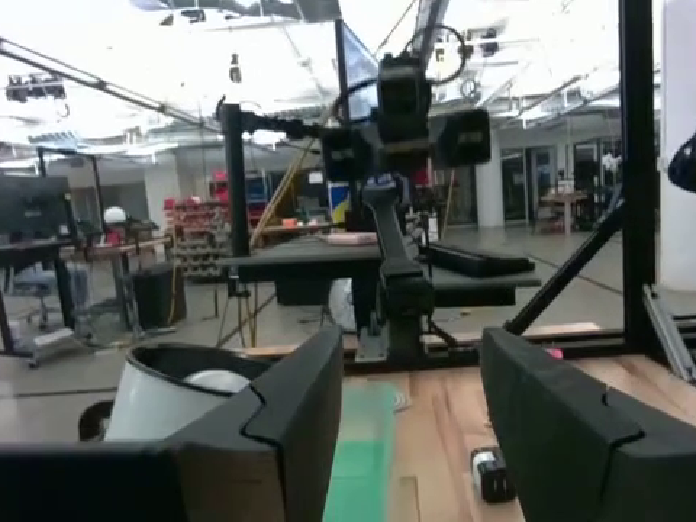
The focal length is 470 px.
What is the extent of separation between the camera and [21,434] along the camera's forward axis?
239.1 cm

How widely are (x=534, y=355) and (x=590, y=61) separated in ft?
15.708

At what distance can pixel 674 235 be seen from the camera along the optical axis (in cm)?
311.6

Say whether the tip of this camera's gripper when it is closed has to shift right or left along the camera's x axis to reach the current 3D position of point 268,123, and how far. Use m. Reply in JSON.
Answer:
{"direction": "left", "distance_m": 0.220}

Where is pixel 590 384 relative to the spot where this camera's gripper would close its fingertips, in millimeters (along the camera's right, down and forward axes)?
(23, 0, -36)

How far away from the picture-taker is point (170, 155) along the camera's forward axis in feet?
13.825

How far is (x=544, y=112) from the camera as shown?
165.03 inches

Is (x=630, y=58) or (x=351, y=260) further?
(x=351, y=260)

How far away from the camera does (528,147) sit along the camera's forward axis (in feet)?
14.011

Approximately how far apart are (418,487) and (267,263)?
2.585 feet

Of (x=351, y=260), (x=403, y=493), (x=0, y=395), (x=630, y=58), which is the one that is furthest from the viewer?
(x=0, y=395)

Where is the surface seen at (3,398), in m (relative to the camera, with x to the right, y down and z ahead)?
(-2.029, 0.809, 2.839)

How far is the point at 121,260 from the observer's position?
12.074ft

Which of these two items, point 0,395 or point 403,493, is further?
point 0,395

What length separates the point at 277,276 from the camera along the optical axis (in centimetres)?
117.7

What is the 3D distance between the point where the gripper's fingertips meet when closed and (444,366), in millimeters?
679

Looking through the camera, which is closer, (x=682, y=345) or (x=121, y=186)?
(x=682, y=345)

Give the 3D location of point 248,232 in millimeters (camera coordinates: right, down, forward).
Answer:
(-262, -75, 1260)

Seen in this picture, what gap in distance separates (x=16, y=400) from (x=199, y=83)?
2.687 metres

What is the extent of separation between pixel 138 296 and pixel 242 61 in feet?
6.782

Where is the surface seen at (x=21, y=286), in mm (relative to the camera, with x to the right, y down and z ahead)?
(-2397, 187, 3537)

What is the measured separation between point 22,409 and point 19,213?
138.1 centimetres

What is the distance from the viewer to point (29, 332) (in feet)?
11.786

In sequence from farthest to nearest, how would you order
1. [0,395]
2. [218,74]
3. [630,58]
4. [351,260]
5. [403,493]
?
[218,74] > [0,395] > [351,260] > [630,58] > [403,493]

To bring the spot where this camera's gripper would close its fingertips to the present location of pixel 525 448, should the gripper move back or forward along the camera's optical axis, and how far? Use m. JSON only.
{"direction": "back", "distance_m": 0.028}

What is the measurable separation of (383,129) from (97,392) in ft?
9.356

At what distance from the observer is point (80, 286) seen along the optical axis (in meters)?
3.715
